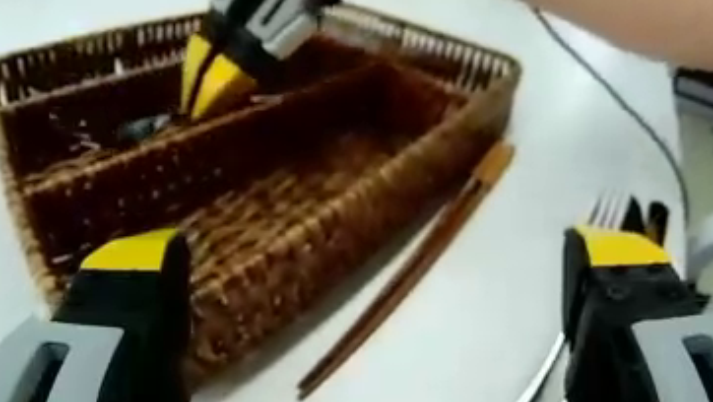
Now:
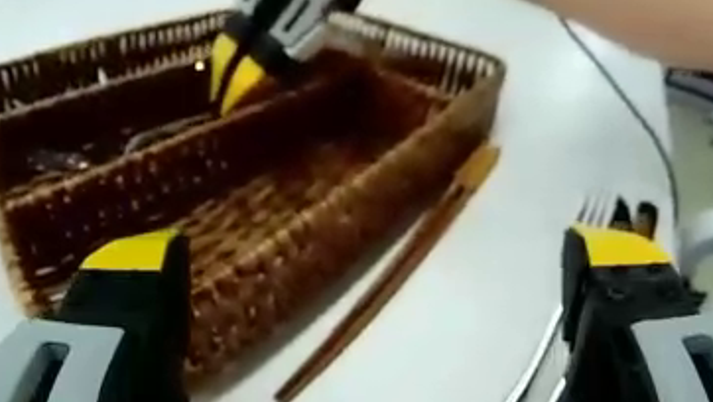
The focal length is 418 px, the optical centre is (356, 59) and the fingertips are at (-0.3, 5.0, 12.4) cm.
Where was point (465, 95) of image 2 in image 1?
[481, 93]
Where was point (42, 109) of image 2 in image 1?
[59, 97]
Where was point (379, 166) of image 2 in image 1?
[402, 158]
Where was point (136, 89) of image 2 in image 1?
[154, 80]
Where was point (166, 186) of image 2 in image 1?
[188, 175]
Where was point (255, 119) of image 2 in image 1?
[275, 110]
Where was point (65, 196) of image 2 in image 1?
[87, 182]
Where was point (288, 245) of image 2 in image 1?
[316, 232]
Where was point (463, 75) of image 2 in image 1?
[479, 74]
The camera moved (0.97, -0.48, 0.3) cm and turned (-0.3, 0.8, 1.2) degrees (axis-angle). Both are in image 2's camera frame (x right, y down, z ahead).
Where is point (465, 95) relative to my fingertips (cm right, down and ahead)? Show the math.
Match in image 1: (481, 93)
Lens distortion: too large to triangulate
Depth by eye ≈ 25.9 cm
Right of the camera ≈ 7.0 cm
Down from the camera ≈ 2.3 cm
From the fingertips = (right, down, depth) - fingertips = (7.0, 2.3, 25.9) - (-0.3, 5.0, 12.4) = (7.3, -2.7, 13.5) cm
Would closing now pinch that exact spot? no
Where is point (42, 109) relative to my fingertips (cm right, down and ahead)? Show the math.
Match in image 1: (59, 97)
Lens distortion: too large to triangulate
Depth by eye ≈ 19.5 cm
Right of the camera ≈ -18.7 cm
Down from the camera ≈ 2.9 cm
From the fingertips = (right, down, depth) - fingertips = (-18.7, 2.9, 19.5) - (-0.3, 5.0, 12.4) = (-18.4, -2.1, 7.1) cm
Would closing now pinch that exact spot? no
